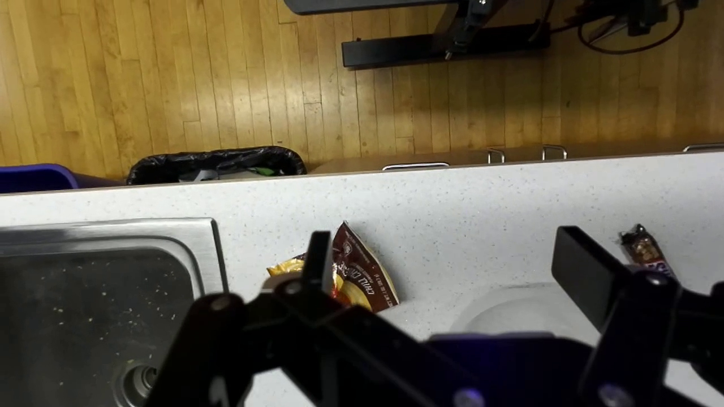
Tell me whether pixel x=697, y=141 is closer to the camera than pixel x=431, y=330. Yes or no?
no
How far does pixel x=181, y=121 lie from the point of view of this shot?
1.38 metres
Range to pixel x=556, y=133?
1.32 metres
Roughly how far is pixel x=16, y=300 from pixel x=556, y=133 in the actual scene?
1.39 metres
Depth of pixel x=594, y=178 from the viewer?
0.49 metres
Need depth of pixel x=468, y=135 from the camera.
1.33 metres
